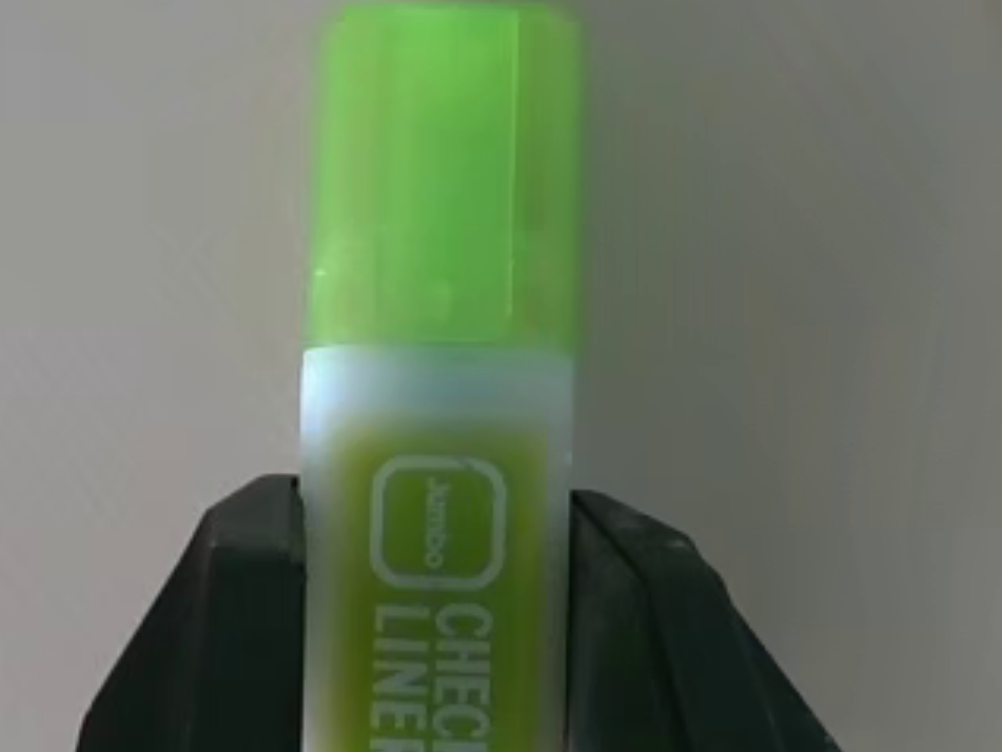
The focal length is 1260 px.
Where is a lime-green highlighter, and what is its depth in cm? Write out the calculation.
Location: (440, 368)
Opposite edges: (305, 504), (567, 512)
Apparent size = sqrt((567 - 305)^2 + (512 - 504)^2) = 262 px
Real size ≈ 2.2 cm
Distance = focal length * real size / apparent size = 1260 * 2.2 / 262 = 10.6 cm
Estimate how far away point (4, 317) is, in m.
0.134
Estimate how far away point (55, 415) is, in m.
0.133
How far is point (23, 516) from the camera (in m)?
0.133
